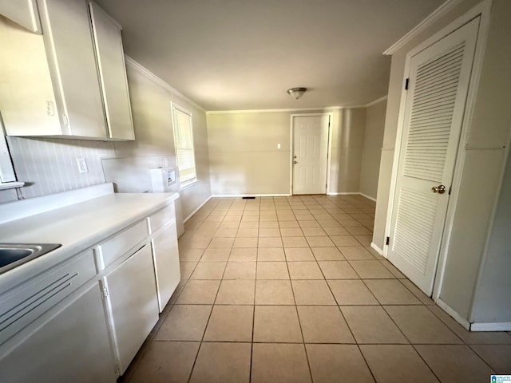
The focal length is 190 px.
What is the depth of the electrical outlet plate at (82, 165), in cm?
152.1
